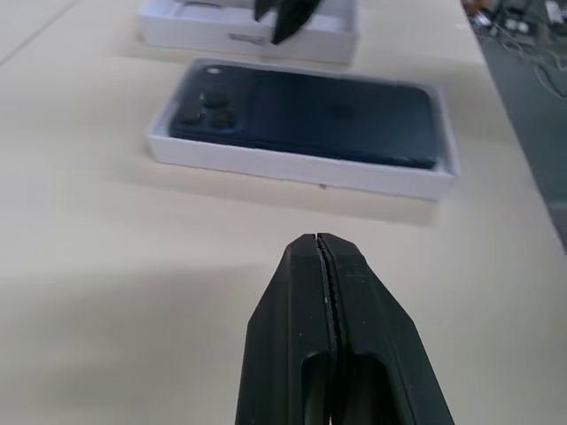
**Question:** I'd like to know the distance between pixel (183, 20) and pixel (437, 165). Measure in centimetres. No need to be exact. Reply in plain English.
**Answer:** The direct distance between pixel (183, 20) and pixel (437, 165) works out to 22 cm.

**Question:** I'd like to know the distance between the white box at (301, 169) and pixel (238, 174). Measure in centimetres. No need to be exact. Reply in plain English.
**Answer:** The direct distance between the white box at (301, 169) and pixel (238, 174) works out to 4 cm.

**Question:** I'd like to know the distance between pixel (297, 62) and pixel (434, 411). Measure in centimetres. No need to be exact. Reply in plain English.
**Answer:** The direct distance between pixel (297, 62) and pixel (434, 411) works out to 27 cm.

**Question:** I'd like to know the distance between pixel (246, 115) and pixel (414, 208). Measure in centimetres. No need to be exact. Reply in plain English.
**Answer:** The direct distance between pixel (246, 115) and pixel (414, 208) works out to 11 cm.

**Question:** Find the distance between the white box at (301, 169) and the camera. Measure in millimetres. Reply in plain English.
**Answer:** Relative to the camera, the white box at (301, 169) sits at a depth of 190 mm.

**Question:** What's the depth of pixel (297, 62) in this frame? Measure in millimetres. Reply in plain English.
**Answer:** The range from the camera to pixel (297, 62) is 277 mm.

